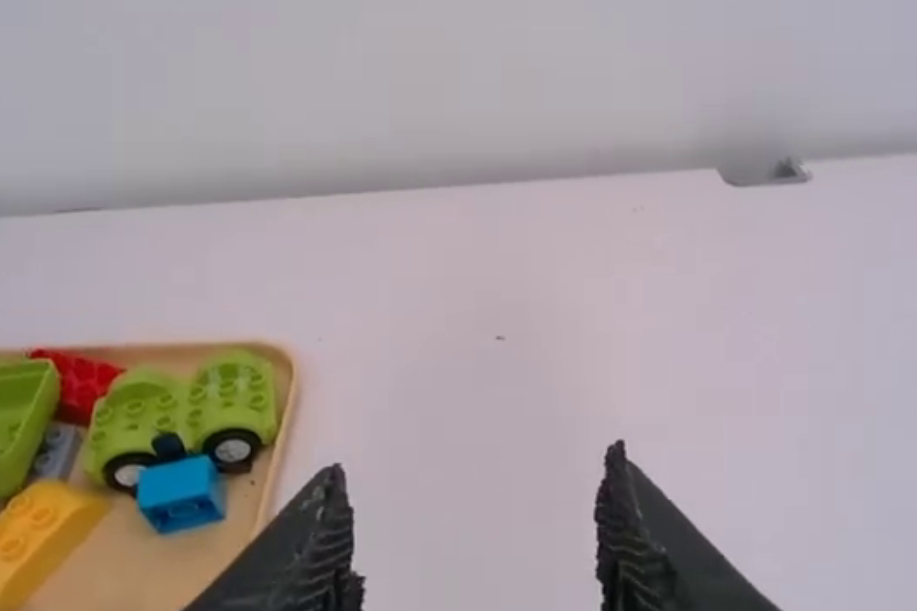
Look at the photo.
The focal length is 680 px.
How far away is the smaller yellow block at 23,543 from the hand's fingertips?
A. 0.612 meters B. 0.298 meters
B.
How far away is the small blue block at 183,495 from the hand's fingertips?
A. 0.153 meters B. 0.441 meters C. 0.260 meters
C.
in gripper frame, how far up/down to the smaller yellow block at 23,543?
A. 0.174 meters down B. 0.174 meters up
A.
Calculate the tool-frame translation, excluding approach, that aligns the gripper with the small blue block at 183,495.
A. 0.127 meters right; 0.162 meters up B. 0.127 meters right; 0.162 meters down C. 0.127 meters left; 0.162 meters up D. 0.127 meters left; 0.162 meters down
D.
